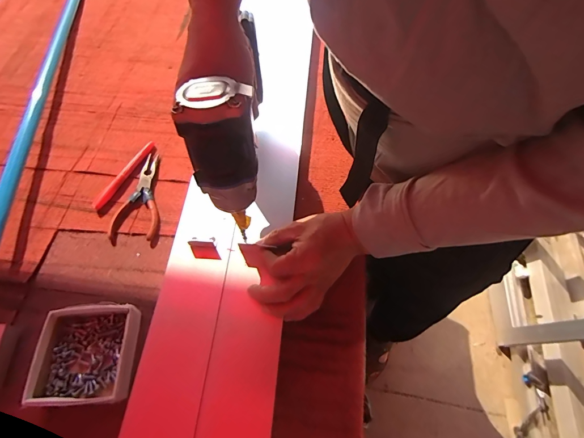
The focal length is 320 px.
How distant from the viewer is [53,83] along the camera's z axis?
57.8cm

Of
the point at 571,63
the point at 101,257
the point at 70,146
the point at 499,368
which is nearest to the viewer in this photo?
the point at 571,63

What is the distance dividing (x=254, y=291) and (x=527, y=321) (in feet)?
3.432

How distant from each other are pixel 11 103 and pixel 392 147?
64.5cm

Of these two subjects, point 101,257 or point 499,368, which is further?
point 499,368

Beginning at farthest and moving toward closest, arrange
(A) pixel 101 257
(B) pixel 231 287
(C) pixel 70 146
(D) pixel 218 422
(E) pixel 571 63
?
(C) pixel 70 146 > (A) pixel 101 257 > (B) pixel 231 287 > (D) pixel 218 422 > (E) pixel 571 63

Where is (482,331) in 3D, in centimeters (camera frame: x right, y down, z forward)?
(61.6, 36.3, 104.1)

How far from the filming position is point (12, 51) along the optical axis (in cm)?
61.7

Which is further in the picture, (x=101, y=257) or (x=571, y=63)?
(x=101, y=257)

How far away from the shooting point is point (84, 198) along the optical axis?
1.571ft

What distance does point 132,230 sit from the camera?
0.459 m

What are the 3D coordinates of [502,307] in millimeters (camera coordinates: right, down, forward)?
(695, 293, 1066)

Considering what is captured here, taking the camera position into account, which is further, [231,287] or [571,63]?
[231,287]

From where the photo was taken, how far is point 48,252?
1.465 ft

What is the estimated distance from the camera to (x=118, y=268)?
0.435 m

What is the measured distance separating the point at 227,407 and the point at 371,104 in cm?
33.9

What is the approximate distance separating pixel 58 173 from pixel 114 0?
0.454 meters

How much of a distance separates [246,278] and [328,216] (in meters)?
0.126

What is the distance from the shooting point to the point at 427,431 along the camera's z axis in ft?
3.063

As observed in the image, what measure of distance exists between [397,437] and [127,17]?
1.277m

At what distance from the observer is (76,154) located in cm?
51.6

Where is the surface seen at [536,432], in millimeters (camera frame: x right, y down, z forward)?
(679, 593, 895)

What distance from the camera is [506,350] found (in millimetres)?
994
